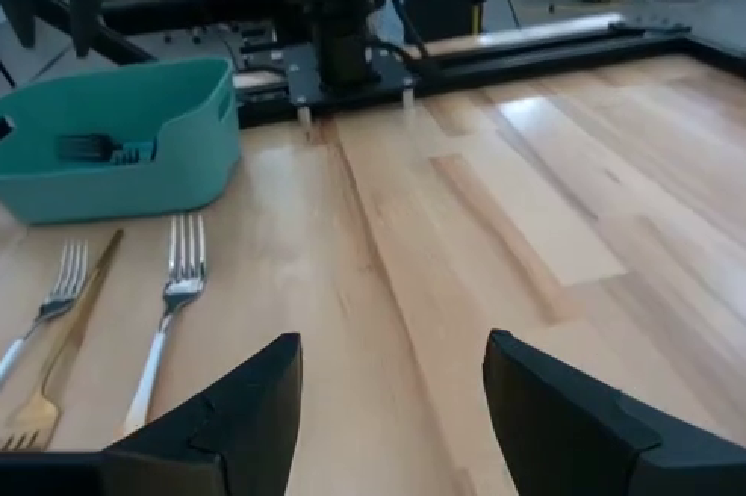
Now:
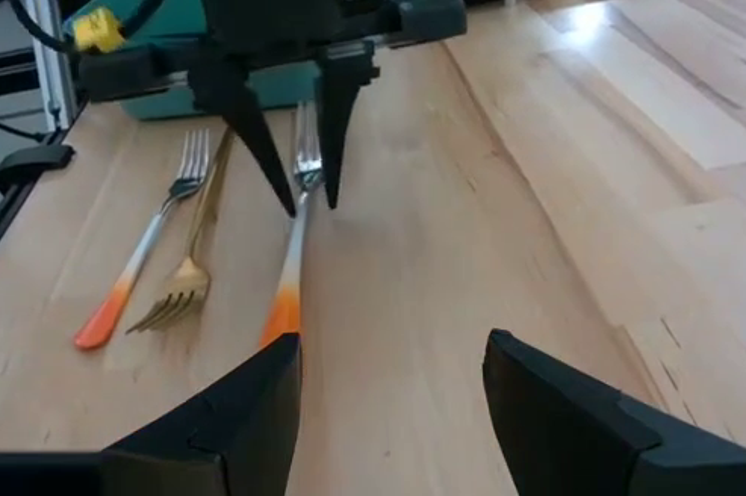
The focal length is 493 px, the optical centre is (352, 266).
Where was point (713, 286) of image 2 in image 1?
hidden
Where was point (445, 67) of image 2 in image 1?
[338, 171]
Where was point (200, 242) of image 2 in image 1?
[57, 371]
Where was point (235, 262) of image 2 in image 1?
[90, 394]
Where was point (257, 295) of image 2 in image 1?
[104, 435]
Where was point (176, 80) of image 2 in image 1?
moved
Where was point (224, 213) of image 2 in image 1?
[91, 335]
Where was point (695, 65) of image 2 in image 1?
[564, 174]
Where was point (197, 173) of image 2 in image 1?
[72, 289]
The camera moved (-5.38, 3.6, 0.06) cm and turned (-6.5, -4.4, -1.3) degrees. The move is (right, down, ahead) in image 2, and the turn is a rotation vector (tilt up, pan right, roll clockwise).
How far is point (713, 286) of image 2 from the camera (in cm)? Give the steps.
Match in image 1: hidden, so can't triangulate
Estimated depth: about 21.3 cm
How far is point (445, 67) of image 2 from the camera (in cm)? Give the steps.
Match in image 1: (338, 171)
Lens distortion: small
Corrected for the turn = (338, 171) rotated by (6.5, 4.4, 1.3) degrees = (379, 111)
Parallax in x = 379 - 445 = -66 px
Pixels from centre = 379 - 352 = 27 px
Depth = (focal length * move right - pixels from centre * move ahead) / parallax = (493 * (-5.38) - 27 * 0.06) / (-66) = (-2652.34 - 1.62) / (-66) = -2653.96 / (-66) = 40.2 cm
